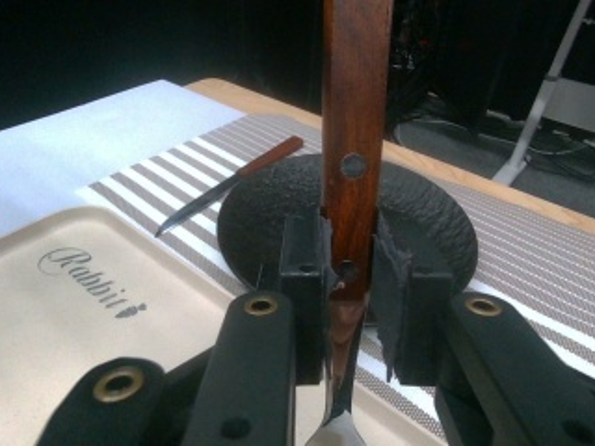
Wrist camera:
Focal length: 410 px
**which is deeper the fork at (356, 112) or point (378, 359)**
Looks like point (378, 359).

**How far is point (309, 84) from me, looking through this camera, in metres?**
Somewhere near 1.650 m.

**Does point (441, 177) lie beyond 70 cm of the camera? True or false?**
false

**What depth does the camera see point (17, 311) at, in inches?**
It's about 10.8 in away.

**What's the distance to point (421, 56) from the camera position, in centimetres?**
Roughly 186.1 cm.

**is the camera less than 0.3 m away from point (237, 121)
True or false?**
false

